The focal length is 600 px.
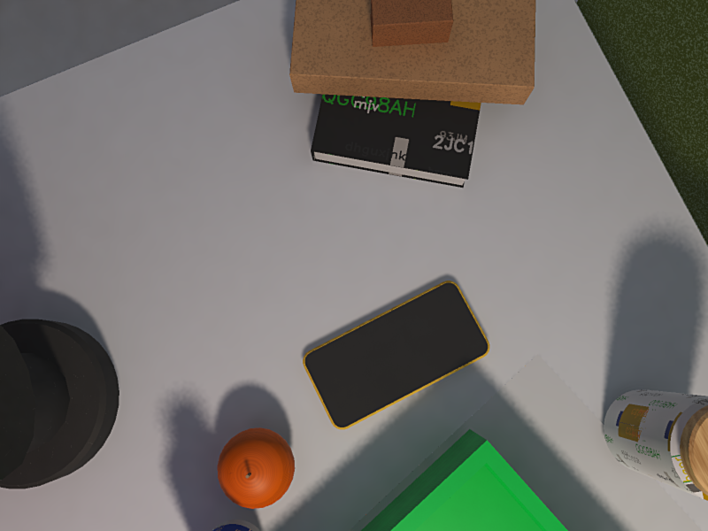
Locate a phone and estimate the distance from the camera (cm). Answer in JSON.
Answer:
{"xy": [396, 354], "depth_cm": 52.9}

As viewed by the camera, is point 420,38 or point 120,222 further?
point 120,222

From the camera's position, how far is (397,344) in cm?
53.1

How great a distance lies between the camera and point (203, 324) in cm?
54.5

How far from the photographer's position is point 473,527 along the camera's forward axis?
0.51 metres

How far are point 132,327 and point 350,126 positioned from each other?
0.27 metres

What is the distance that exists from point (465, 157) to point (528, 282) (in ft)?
0.42

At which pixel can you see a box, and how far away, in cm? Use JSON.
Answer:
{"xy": [424, 71], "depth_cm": 51.2}

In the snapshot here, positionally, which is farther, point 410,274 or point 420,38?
point 410,274

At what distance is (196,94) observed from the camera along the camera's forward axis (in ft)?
1.90

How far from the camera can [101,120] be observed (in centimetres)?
57.7

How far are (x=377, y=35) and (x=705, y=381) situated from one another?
0.42 metres

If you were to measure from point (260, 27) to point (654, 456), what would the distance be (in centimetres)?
50.8

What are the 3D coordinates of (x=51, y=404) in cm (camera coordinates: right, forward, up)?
(-23.9, 47.3, -11.0)

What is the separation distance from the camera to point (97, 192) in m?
0.57

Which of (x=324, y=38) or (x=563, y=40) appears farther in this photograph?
(x=563, y=40)

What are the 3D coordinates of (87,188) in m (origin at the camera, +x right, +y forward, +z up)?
(-0.253, 0.567, 0.073)

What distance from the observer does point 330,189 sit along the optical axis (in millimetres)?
563

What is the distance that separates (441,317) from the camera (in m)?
0.53
